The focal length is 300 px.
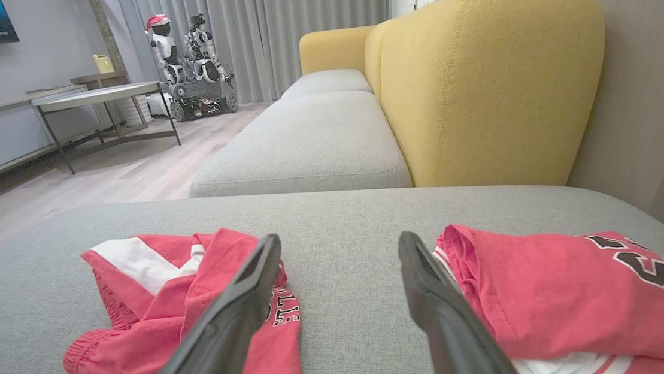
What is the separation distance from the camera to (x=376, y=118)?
1.050 metres

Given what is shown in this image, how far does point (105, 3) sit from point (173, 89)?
109.9 centimetres

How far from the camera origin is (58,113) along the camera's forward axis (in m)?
2.244

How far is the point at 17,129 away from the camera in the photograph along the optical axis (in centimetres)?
195.4

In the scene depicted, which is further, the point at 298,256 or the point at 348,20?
the point at 348,20

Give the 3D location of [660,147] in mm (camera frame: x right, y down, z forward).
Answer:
(519, -65, 444)

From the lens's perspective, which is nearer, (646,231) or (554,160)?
(646,231)

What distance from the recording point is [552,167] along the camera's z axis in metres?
0.603

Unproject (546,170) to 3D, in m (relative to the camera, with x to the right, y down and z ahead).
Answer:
(0.444, -0.034, 0.605)

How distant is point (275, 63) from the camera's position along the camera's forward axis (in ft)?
12.348

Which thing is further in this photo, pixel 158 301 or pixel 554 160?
pixel 554 160

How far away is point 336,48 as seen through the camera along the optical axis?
2.832m

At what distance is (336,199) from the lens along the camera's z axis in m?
0.489

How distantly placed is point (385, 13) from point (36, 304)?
3.934 metres

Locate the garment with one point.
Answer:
[179,296]

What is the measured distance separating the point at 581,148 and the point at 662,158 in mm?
159

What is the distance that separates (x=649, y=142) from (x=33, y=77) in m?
3.591

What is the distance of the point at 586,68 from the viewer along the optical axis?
1.714ft
